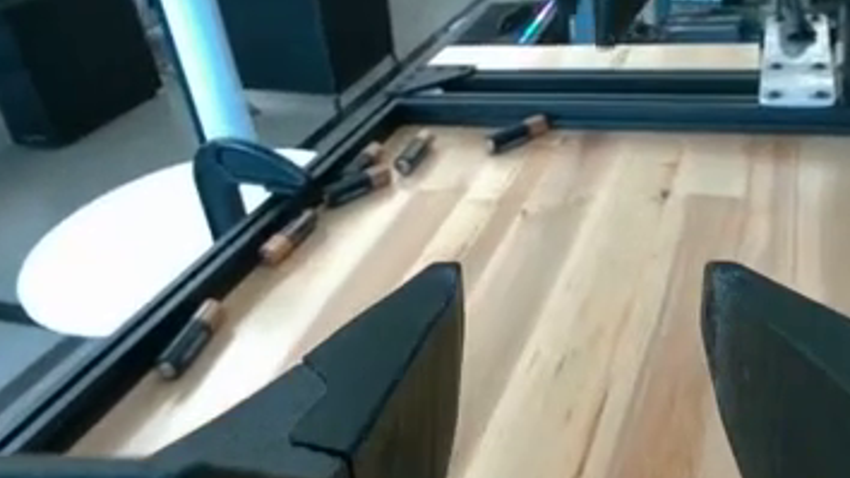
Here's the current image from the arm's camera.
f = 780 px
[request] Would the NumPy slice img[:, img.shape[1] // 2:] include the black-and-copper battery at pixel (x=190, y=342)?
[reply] no
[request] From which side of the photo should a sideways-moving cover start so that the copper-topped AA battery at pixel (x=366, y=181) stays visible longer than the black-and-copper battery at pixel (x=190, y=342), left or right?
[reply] left
